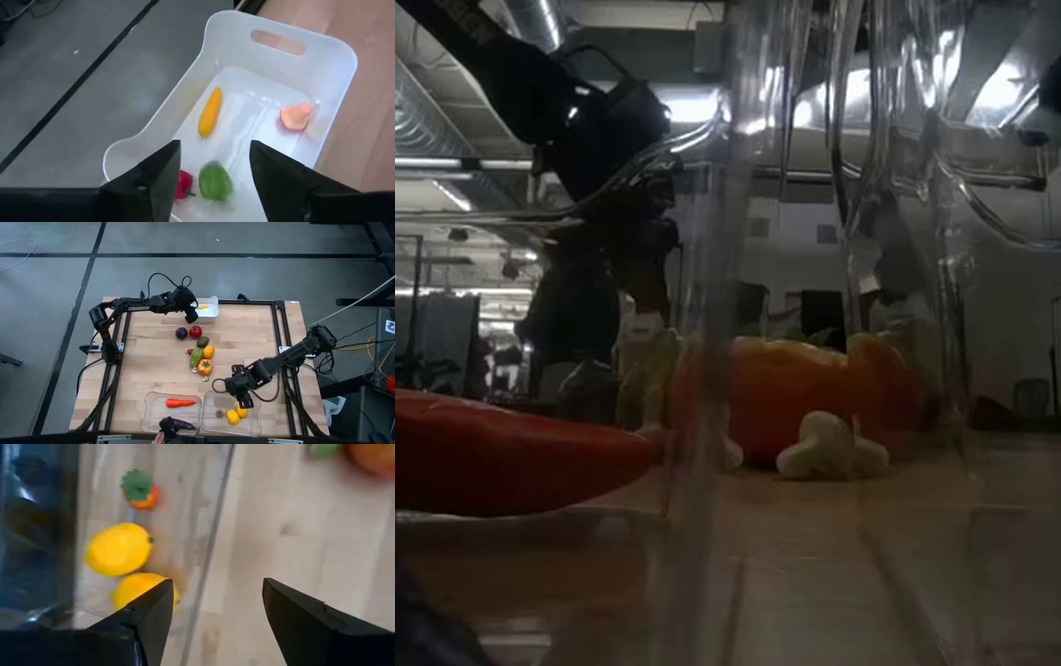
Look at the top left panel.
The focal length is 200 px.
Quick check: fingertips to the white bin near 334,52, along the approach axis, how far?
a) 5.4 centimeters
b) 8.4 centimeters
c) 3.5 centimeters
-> b
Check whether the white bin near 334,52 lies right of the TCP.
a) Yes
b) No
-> a
